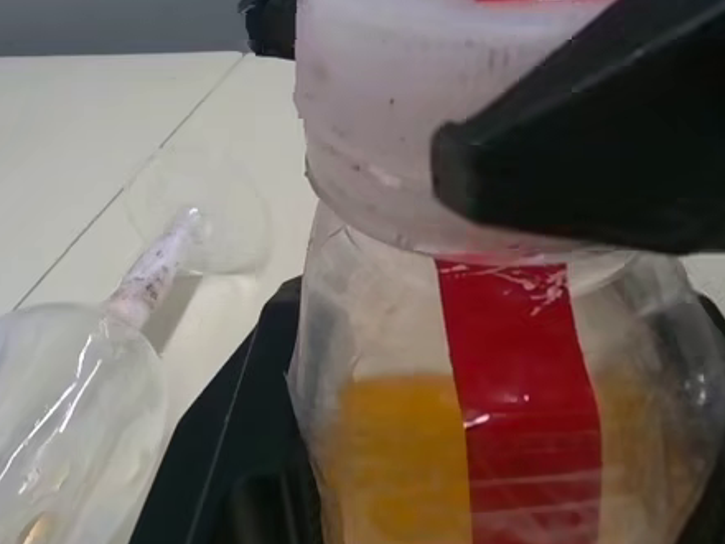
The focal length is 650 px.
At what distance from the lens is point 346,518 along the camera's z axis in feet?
0.21

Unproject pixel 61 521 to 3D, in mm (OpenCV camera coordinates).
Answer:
(-98, 82, 227)

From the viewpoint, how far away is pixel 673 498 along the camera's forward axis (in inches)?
2.37

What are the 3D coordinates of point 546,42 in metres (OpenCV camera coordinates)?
(0.015, -0.019, 0.052)

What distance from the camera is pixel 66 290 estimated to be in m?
0.34

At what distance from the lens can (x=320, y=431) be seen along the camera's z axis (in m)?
0.06

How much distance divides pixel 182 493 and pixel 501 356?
0.03 meters

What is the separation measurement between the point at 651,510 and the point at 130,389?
0.22m

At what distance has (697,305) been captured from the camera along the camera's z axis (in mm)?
66

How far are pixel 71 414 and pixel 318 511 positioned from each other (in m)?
0.21

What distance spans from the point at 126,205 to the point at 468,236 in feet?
1.25

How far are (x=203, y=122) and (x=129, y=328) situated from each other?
10.74 inches

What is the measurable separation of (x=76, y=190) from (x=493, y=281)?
418 mm

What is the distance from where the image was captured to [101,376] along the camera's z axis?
24.8 centimetres

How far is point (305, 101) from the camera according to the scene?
6.1 centimetres

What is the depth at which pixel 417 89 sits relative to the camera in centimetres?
5.3

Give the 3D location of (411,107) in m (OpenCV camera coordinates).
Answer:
(0.004, -0.014, 0.054)

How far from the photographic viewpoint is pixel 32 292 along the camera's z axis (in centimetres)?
34.4
